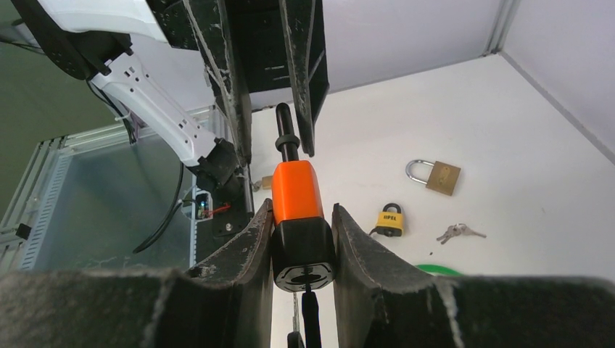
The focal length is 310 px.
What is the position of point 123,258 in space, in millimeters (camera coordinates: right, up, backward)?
(-370, -167, -616)

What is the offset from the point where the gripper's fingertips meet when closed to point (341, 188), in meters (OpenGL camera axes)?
(0.067, -0.014, -0.497)

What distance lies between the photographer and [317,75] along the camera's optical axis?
0.19m

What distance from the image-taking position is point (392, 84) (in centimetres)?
81.8

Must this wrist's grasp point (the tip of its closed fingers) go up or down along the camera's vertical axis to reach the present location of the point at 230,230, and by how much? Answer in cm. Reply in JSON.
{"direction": "down", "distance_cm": 9.3}

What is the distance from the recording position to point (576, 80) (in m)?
0.66

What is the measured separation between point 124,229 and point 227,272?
70.2 centimetres

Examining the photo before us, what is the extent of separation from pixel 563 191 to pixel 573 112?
0.22 m

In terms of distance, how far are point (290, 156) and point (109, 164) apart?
0.82 metres

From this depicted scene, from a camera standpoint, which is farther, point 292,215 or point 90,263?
point 90,263

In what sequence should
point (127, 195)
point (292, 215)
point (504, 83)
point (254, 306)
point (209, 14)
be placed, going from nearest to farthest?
1. point (254, 306)
2. point (292, 215)
3. point (209, 14)
4. point (127, 195)
5. point (504, 83)

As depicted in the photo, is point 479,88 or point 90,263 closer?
point 90,263

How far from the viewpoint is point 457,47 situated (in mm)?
866

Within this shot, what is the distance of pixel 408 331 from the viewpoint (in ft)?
0.15

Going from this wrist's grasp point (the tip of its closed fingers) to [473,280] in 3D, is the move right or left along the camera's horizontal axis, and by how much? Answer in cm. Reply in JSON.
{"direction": "right", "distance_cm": 1.9}

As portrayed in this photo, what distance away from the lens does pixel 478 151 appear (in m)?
0.66

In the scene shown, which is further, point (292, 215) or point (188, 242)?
point (188, 242)

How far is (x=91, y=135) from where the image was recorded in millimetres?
849

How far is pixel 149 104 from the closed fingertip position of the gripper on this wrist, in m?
0.43

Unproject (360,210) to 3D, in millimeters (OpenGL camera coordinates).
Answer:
(99, -71, -611)

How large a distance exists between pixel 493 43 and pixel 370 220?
65.5cm

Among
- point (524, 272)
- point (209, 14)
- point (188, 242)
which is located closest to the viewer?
point (209, 14)

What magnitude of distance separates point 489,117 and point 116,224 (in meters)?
0.86

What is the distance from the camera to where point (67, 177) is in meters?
0.78

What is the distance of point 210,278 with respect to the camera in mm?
68

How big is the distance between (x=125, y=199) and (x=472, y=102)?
838 millimetres

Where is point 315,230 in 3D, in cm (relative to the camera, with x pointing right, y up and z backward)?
(0.2, -1.9, -10.3)
